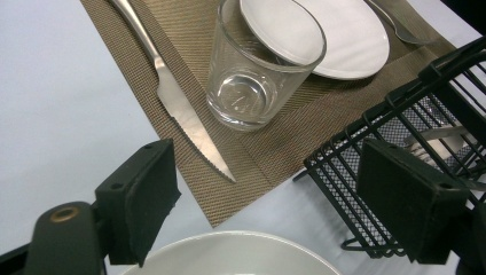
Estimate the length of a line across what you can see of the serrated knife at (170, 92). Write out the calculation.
Actual size ~ 2.0 cm
Endpoints: (159, 99), (179, 87)
Size in pixels = sqrt((179 - 159)**2 + (99 - 87)**2) = 23 px
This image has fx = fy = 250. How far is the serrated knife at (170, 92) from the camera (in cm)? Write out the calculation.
Distance from the camera = focal length * actual size / size in pixels = 250 * 2.0 / 23 = 21.7 cm
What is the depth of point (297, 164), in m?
0.215
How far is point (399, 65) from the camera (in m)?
0.326
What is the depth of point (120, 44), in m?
0.224
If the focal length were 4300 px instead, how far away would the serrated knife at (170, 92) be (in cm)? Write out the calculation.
Distance from the camera = focal length * actual size / size in pixels = 4300 * 2.0 / 23 = 373.9 cm
